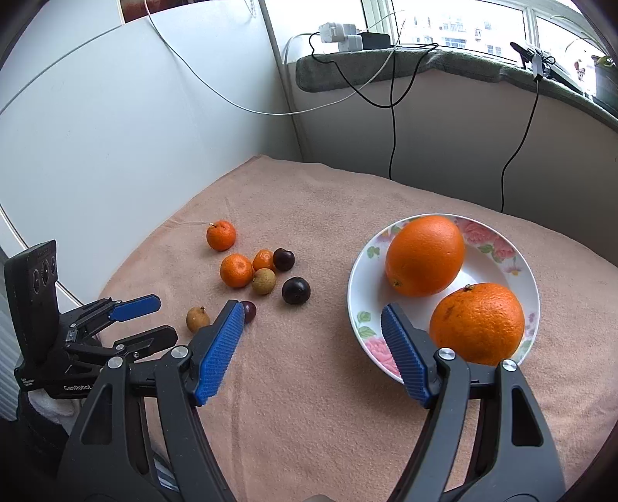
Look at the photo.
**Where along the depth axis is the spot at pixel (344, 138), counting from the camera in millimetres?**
It's 483 mm away.

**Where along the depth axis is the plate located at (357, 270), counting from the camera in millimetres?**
It's 201 mm away.

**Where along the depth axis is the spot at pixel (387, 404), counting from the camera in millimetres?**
It's 140 mm away.

